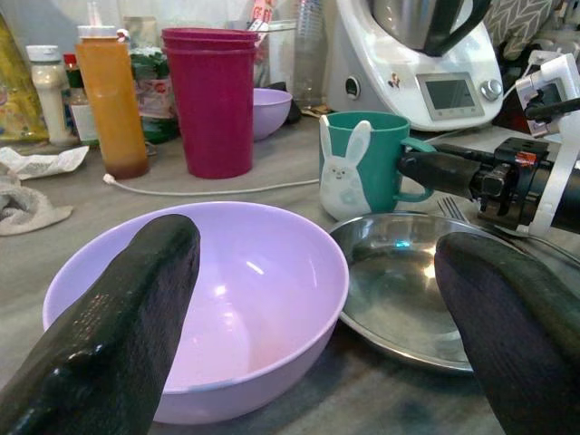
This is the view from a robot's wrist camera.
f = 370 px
Which one's further back, the lilac bowl at <213, 300> or the fork at <453, 208>?
=> the fork
Tell me the distance from the viewpoint to the surface at <377, 309>.
=> 252 mm
what is distance of the surface at <165, 161> to the camera
=> 497 mm
Tell me the distance between the camera and the surface at <487, 283>.
=> 78 mm
Compare the surface at <103, 128> with the surface at <358, 420>: which one is closer to the camera?
=> the surface at <358, 420>
Quick one: depth of the surface at <344, 314>?
=> 216 mm
